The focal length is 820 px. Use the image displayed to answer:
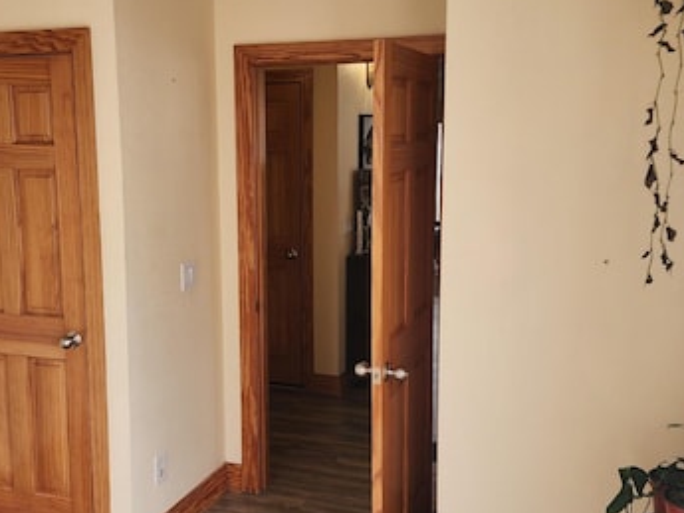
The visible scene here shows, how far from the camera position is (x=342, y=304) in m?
5.45

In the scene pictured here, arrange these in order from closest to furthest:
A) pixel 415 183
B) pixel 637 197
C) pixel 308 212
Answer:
pixel 637 197
pixel 415 183
pixel 308 212

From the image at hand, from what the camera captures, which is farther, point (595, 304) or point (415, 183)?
point (415, 183)

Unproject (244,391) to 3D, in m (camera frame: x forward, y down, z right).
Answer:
(3.84, 0.63, -0.46)

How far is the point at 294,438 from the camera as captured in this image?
15.1 ft

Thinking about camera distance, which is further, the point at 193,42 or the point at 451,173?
the point at 193,42

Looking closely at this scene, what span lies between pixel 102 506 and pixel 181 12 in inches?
79.4

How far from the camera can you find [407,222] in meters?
2.93

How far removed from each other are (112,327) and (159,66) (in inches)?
41.0

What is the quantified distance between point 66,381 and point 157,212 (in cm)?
75

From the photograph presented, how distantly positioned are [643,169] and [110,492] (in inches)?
88.1

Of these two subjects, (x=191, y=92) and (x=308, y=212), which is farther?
(x=308, y=212)

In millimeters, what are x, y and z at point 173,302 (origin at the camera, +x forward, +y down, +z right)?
(3381, 190, -704)

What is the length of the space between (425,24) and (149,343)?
1694mm

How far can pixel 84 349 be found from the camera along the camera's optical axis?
308cm

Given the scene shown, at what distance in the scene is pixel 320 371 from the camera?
17.9 ft

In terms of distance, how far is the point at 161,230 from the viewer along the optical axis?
3.26 meters

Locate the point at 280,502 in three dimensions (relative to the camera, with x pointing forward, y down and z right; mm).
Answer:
(3797, 1139, -287)

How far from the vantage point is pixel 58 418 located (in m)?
3.17

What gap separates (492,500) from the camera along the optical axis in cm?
266

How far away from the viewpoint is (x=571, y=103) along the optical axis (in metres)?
2.42

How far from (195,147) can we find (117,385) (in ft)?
3.52

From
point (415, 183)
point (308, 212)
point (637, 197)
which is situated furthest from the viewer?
point (308, 212)
